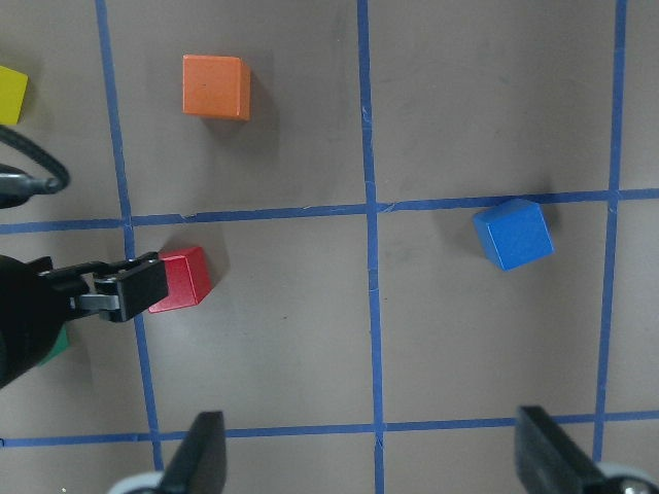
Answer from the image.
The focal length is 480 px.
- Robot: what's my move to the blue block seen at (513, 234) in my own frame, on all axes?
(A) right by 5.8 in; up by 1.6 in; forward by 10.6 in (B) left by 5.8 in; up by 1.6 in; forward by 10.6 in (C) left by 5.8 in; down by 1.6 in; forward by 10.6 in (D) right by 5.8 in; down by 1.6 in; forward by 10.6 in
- (A)
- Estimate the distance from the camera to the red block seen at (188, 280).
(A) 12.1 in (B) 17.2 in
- (B)
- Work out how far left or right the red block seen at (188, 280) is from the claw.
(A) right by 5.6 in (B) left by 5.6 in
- (B)
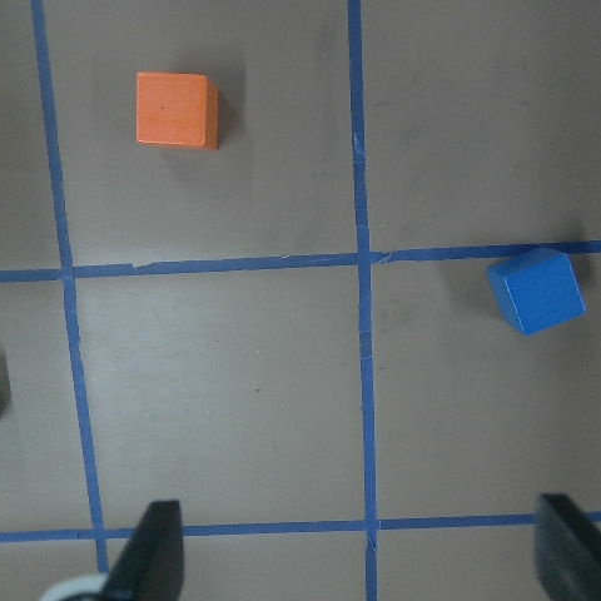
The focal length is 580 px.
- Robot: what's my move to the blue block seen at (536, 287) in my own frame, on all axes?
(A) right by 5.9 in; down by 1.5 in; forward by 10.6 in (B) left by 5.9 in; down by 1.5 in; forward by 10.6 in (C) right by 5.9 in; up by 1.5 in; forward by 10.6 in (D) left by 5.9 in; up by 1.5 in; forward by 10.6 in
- (C)
